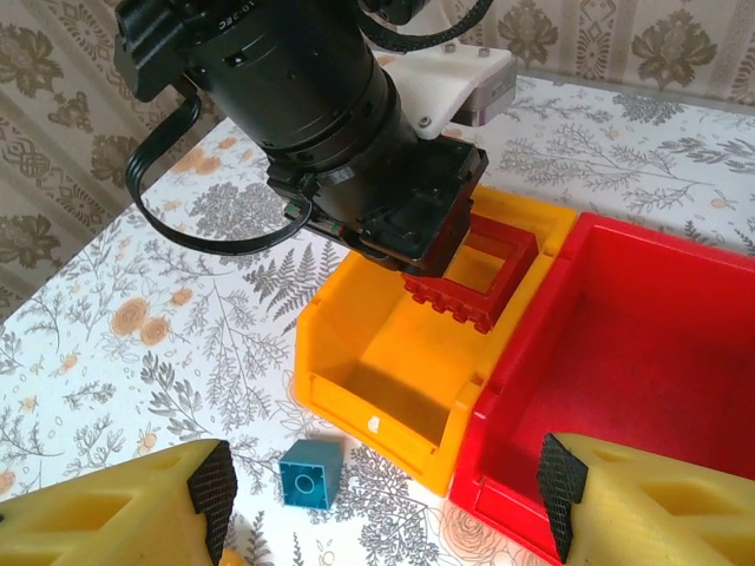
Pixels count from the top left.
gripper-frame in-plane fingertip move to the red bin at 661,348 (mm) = right by 180 / down by 90
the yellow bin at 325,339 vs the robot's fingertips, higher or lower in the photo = higher
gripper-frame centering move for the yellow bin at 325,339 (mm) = left by 36 / down by 89
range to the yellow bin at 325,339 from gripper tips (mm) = 212
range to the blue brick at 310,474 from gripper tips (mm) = 217
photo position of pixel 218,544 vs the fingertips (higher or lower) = lower
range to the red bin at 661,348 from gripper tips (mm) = 267
